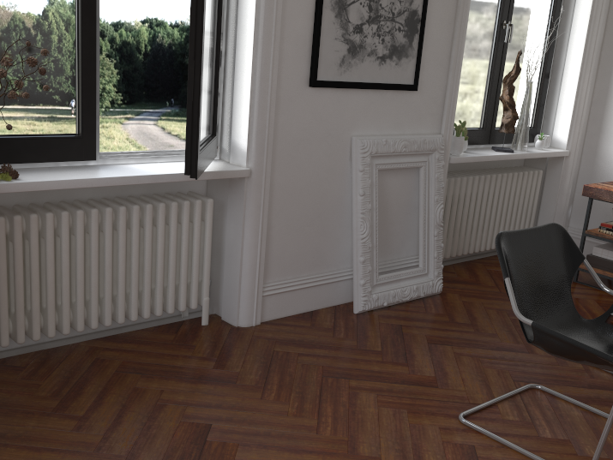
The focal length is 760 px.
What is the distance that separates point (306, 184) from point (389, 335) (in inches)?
38.9

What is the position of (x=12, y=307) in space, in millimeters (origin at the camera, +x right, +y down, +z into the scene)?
(-1366, 364, 3553)

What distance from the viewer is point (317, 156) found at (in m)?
4.37

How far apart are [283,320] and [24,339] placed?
146 centimetres

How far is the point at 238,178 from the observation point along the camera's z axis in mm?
4104

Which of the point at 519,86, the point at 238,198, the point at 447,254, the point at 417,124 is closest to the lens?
the point at 238,198

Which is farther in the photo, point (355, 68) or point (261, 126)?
point (355, 68)

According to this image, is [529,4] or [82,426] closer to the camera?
[82,426]

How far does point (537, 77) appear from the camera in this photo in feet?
20.2

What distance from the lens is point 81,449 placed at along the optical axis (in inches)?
114

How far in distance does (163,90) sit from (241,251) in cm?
371

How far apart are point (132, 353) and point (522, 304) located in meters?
1.91

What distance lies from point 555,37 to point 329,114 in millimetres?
2738

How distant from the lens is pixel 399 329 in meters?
4.44

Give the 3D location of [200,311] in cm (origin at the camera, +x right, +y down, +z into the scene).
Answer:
(-63, 49, 452)

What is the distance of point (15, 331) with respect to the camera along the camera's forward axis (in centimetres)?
354

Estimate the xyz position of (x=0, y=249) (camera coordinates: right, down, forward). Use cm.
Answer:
(-135, 9, 339)

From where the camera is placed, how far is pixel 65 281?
11.9 ft

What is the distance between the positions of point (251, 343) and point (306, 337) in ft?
1.06

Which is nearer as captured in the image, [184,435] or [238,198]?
[184,435]

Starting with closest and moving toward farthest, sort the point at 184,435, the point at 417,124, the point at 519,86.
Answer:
the point at 184,435 < the point at 417,124 < the point at 519,86

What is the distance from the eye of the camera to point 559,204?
631cm

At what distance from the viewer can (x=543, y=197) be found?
20.9ft
